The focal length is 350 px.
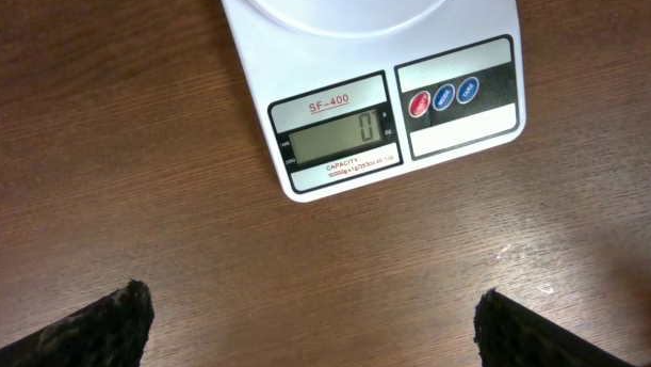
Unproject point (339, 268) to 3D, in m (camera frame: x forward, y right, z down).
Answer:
(0.236, 0.009, 0.058)

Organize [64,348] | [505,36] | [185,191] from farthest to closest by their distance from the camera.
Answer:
[185,191]
[505,36]
[64,348]

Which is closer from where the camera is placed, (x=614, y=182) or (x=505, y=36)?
(x=505, y=36)

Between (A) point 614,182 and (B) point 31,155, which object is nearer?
(B) point 31,155

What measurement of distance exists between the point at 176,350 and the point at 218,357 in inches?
1.18

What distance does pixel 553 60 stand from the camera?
21.8 centimetres

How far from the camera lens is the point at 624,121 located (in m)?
0.229

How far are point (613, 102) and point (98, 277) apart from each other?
1.174 feet

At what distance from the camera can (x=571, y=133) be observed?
9.00 inches

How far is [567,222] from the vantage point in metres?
0.241

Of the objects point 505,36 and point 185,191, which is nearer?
point 505,36

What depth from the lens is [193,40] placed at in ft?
0.663

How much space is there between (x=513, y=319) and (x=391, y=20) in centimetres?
15.1

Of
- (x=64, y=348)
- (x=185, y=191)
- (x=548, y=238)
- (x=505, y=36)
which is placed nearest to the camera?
(x=64, y=348)

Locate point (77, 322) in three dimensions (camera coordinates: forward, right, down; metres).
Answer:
(0.068, -0.050, 0.028)

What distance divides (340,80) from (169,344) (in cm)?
21.1

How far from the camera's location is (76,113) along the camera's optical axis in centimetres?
20.5

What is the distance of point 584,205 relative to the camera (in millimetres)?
239

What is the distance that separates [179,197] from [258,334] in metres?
0.110

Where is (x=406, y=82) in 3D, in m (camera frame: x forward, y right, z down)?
(0.195, 0.045, -0.056)

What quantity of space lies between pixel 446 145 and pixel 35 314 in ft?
0.954

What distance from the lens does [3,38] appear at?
0.640ft

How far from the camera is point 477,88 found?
200 mm
